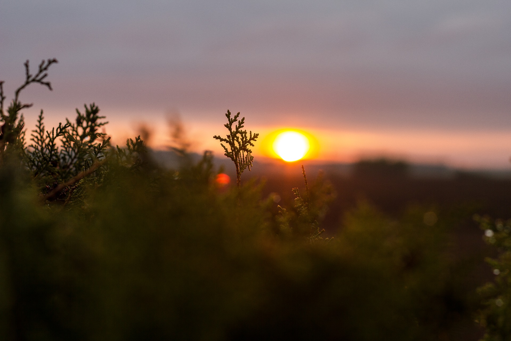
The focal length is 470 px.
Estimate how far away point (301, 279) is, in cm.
31.2
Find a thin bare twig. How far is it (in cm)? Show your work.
Pixel: (73, 180)
Edge pixels: (44, 199), (106, 160)
Span in the image = √((106 - 44)² + (199 - 160)²) = 73 px
Actual span ≈ 7.5 cm
Distance = focal length · actual span / span in the image = 470 · 7.5 / 73 = 48.3 cm
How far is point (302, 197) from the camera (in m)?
0.506
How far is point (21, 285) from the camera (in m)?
0.319
